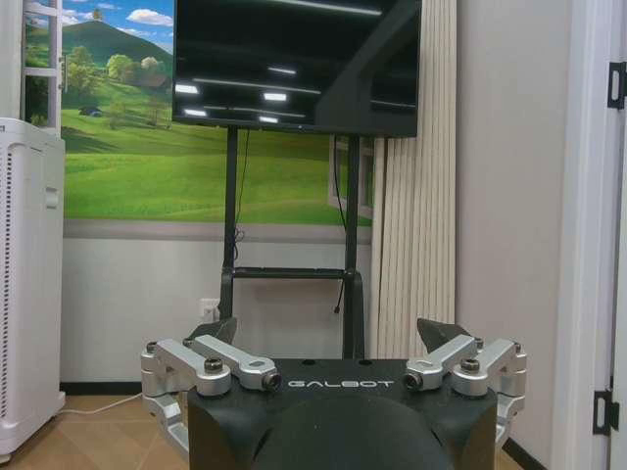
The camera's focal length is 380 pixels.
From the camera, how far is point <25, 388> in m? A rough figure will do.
Roughly 1.2 meters

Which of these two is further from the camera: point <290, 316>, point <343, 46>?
Point <290, 316>

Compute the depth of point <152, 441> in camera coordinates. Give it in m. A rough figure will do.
Roughly 1.4 meters

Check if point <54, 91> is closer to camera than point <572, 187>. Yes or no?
No

